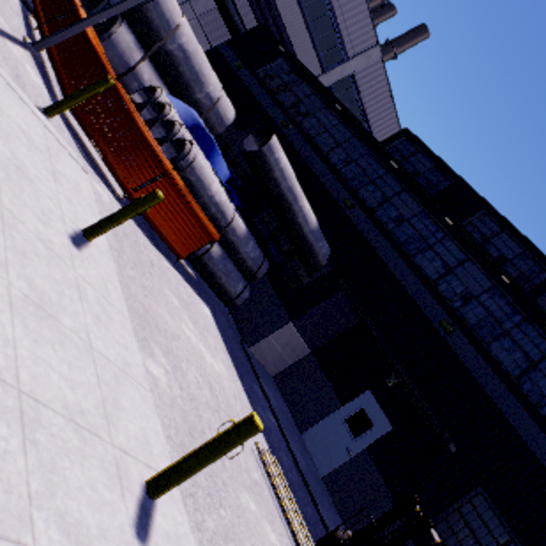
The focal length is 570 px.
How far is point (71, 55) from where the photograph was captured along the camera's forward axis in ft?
45.6

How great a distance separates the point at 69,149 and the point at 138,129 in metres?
2.78

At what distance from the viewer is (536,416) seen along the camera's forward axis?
1351 centimetres

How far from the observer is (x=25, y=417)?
472cm

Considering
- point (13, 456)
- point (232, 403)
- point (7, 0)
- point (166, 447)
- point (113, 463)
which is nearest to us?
point (13, 456)

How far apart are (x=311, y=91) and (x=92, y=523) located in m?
22.7

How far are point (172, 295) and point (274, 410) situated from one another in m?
5.21

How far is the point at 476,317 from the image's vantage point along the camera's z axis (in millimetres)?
15735

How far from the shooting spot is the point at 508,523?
12572 millimetres

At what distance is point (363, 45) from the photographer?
117 feet

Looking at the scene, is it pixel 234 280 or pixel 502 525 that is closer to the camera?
pixel 502 525

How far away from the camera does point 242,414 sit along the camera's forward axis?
12.5m

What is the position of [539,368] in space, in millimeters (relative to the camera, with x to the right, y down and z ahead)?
(7098, 2506, 14228)

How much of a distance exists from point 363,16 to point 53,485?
35571mm

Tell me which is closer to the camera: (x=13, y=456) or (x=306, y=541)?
(x=13, y=456)

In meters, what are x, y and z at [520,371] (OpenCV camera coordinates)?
(6.62, 2.61, 14.39)

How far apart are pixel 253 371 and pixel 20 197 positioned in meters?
10.7

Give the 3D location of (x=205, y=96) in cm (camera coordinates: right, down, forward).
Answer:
(-231, -659, 2104)

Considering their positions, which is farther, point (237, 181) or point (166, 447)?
point (237, 181)

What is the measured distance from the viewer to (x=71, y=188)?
9.37m

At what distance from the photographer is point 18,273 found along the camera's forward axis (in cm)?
598

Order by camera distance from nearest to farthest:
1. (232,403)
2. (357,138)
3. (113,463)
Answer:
(113,463) < (232,403) < (357,138)

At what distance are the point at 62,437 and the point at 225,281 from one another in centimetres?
1290
